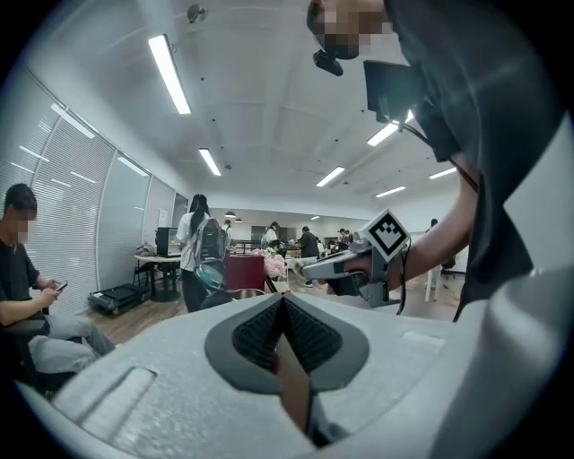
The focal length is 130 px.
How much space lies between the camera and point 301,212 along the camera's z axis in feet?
17.035

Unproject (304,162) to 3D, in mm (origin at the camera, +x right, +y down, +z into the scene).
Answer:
(672, -2135, 4242)

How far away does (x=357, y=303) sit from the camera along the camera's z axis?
0.648m

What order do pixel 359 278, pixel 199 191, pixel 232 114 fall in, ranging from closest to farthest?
pixel 359 278, pixel 232 114, pixel 199 191

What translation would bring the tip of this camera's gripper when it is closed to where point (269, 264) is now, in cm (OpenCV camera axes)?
(-8.1, 13.1, 54.5)

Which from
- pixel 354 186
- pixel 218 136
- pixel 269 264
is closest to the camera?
pixel 269 264

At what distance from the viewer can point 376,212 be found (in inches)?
234.66

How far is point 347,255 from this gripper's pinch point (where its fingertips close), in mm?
142

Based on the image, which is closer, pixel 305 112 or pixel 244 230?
pixel 305 112

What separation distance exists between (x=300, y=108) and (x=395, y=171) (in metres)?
3.735

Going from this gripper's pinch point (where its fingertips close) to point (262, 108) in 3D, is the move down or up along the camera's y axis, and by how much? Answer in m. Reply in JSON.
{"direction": "up", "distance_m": 2.564}

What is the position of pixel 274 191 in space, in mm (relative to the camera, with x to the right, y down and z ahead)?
(-354, -1341, 5027)

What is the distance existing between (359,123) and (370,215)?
4658 mm

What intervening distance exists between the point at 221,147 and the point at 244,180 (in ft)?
4.858

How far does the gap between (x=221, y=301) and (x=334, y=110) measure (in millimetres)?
3459

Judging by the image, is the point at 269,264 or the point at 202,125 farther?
the point at 202,125

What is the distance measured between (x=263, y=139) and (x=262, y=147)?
13.73 inches

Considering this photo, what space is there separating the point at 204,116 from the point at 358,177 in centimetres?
508.9

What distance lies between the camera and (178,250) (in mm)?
2021

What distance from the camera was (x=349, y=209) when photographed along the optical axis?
5661 mm

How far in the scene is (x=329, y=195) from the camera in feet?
18.041

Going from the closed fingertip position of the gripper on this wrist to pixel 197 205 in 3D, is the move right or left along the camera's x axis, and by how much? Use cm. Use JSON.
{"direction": "left", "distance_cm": 95.8}

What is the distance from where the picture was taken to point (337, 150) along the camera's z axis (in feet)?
11.222

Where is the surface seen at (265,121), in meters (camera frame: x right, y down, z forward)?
(-0.447, -2.459, 2.685)

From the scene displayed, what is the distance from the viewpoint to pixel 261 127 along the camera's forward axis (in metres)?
2.888

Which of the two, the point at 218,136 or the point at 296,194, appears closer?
the point at 218,136

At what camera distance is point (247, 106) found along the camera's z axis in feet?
7.310
